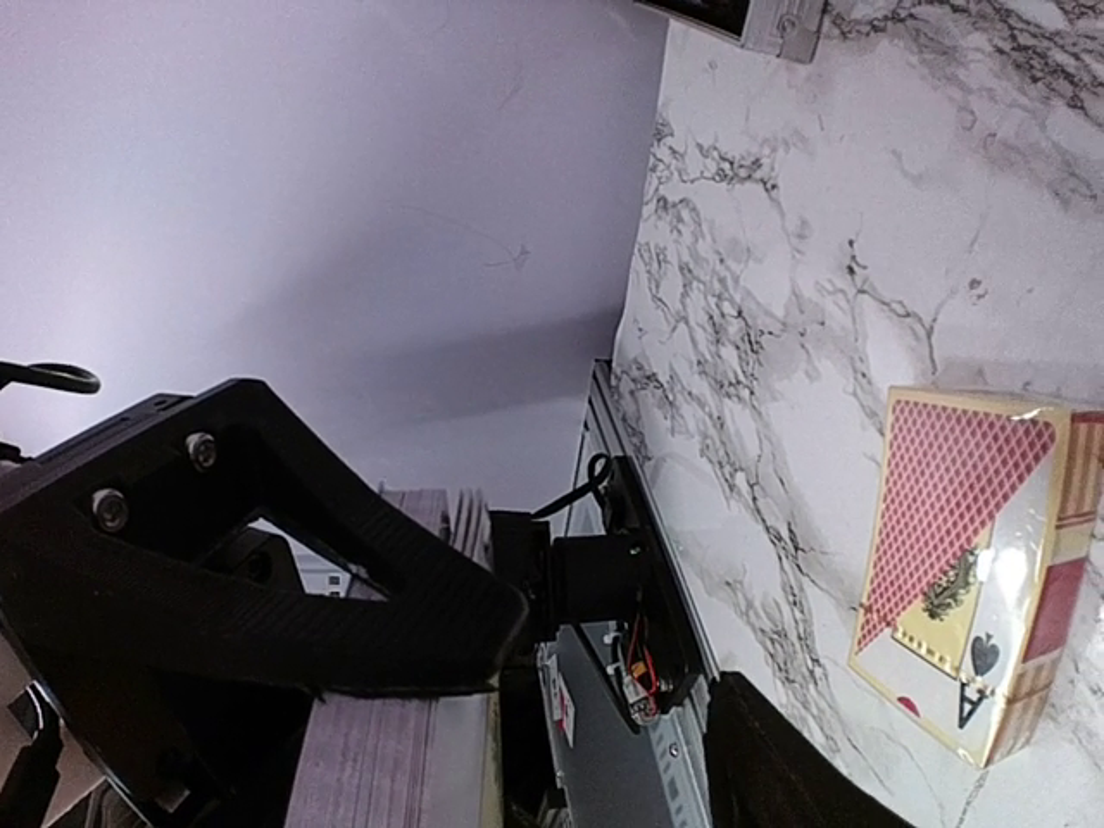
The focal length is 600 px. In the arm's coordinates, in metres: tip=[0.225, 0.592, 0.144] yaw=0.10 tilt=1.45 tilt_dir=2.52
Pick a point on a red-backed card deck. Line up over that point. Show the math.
Red-backed card deck: pixel (991, 478)
Going straight down, the gripper lands at: (545, 711)
Offset right in the picture ≈ 0.009 m
Offset up in the picture ≈ 0.038 m
Picture right, in the arm's axes = (cos(yaw), sin(yaw)) = (cos(0.10), sin(0.10)) = (0.995, 0.100)
Picture up, in the arm's axes = (-sin(yaw), cos(yaw)) = (-0.100, 0.995)
Move = offset right · picture right + offset up · picture up = 0.009 · (0.995, 0.100) + 0.038 · (-0.100, 0.995) = (0.005, 0.039) m
Target = tip + move = (0.225, 0.592) + (0.005, 0.039) = (0.230, 0.631) m
Length of the move = √(0.005² + 0.039²) = 0.039 m
Already lined up (within 0.02 m)? 0.039 ≥ 0.02, so no
